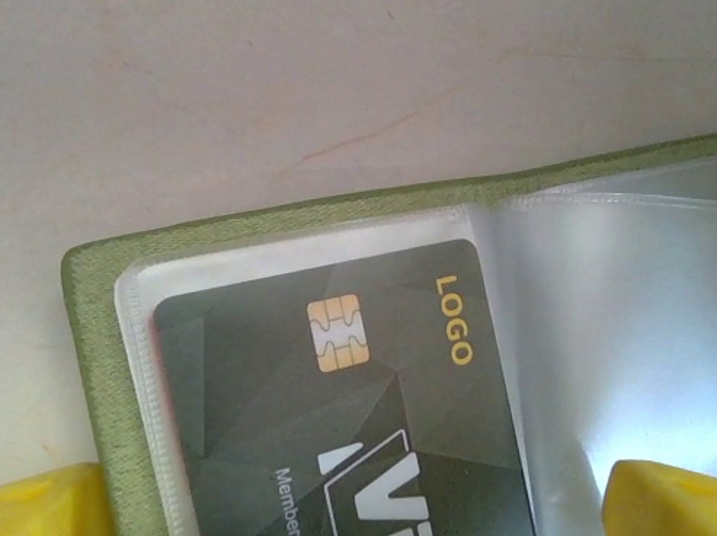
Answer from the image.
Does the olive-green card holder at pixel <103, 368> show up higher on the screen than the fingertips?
Yes.
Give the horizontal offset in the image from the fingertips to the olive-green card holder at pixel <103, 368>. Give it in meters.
It's 0.036 m left.
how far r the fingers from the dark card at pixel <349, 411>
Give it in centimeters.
I'd put it at 1.5 cm.
